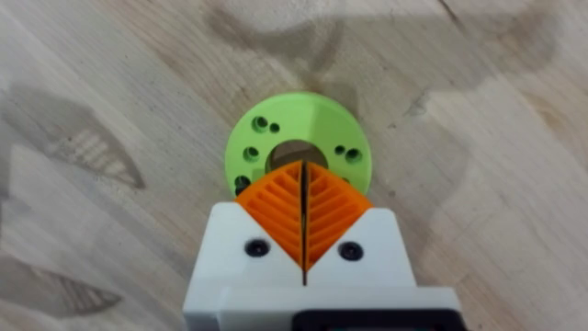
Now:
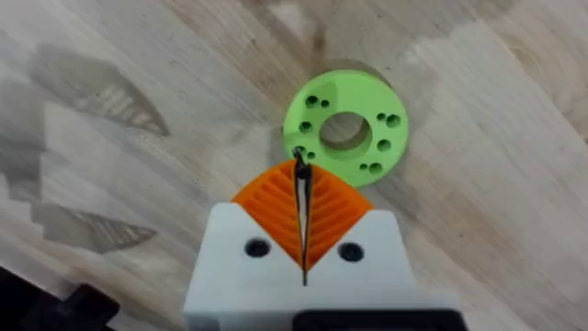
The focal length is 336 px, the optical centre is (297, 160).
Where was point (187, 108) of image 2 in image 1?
[166, 158]
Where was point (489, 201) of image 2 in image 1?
[515, 287]
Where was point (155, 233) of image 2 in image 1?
[121, 299]
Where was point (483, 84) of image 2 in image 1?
[506, 148]
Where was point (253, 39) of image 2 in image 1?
[242, 87]
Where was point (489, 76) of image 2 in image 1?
[512, 140]
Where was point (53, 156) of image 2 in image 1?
[17, 205]
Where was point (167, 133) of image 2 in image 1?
[142, 186]
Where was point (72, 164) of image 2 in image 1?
[35, 213]
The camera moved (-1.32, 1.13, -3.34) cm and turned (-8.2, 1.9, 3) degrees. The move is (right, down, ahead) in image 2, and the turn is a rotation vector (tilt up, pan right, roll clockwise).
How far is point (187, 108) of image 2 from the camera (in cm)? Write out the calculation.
Match in image 1: (166, 158)
Lens distortion: small
Without the rotation = (166, 158) rotated by (8.2, -1.9, -3) degrees = (150, 117)
Disparity in x = 150 - 187 = -37 px
Pixels from centre = 150 - 297 = -147 px
Depth = (focal length · move right - pixels from centre · move ahead) / disparity = (336 · (-1.32) - (-147) · (-3.34)) / (-37) = (-443.52 - 490.98) / (-37) = -934.5 / (-37) = 25.3 cm
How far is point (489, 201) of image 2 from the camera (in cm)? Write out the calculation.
Match in image 1: (515, 287)
Lens distortion: small
Without the rotation = (515, 287) rotated by (8.2, -1.9, -3) degrees = (496, 222)
Disparity in y = 222 - 201 = 21 px
Pixels from centre = 222 - 160 = 62 px
Depth = (focal length · move down - pixels from centre · move ahead) / disparity = (336 · 1.13 - 62 · (-3.34)) / 21 = (379.68 - (-207.08)) / 21 = 586.76 / 21 = 27.9 cm
